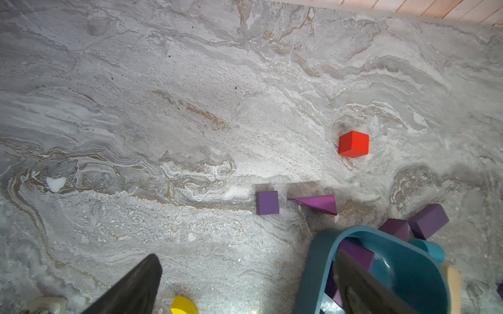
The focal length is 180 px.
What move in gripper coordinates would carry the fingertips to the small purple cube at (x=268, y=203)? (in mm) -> Right 28 mm; down 69 mm; forward 127 mm
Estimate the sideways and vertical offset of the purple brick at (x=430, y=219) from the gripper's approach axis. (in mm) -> Right 291 mm; down 116 mm
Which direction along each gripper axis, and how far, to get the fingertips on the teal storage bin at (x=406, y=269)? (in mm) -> Right 220 mm; down 148 mm; forward 90 mm
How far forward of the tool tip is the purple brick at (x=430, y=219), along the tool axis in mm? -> 146 mm
